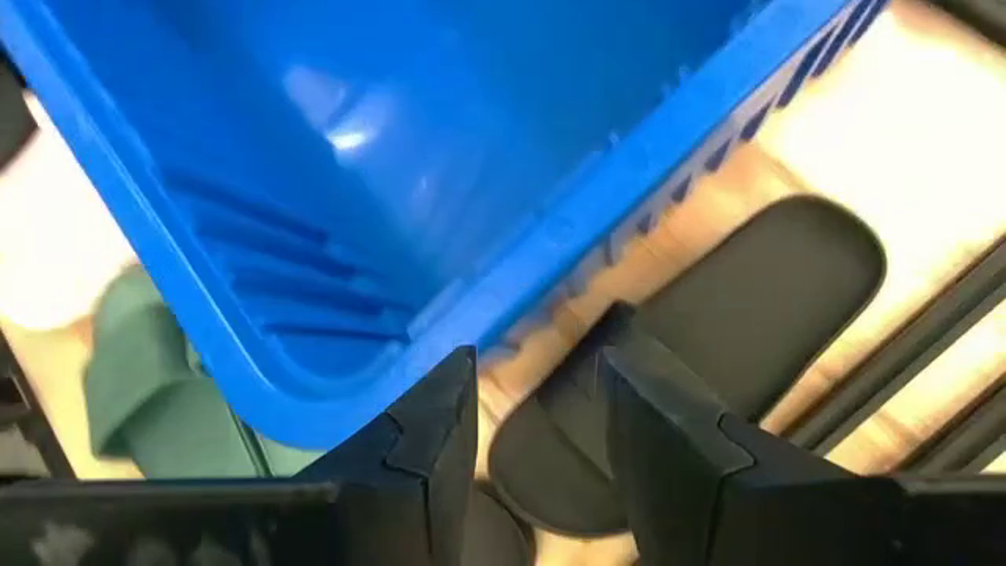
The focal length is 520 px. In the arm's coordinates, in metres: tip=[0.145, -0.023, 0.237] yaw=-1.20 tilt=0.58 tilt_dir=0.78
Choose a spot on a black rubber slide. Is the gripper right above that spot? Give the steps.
Black rubber slide: pixel (752, 312)
Going straight down, the gripper lands at: (606, 366)
Gap right in the picture ≈ 0.088 m
Gap up in the picture ≈ 0.033 m
Picture right, in the arm's axes = (cos(yaw), sin(yaw)) = (cos(-1.20), sin(-1.20)) = (0.362, -0.932)
Picture up, in the arm's axes = (-sin(yaw), cos(yaw)) = (0.932, 0.362)
Move = gap right × picture right + gap up × picture up = 0.088 × (0.362, -0.932) + 0.033 × (0.932, 0.362) = (0.063, -0.070) m
Target = tip + move = (0.145, -0.023) + (0.063, -0.070) = (0.208, -0.093) m
Distance to move = √(0.063² + (-0.070)²) = 0.094 m
Lined up (within 0.02 m)? 0.094 ≥ 0.02, so no
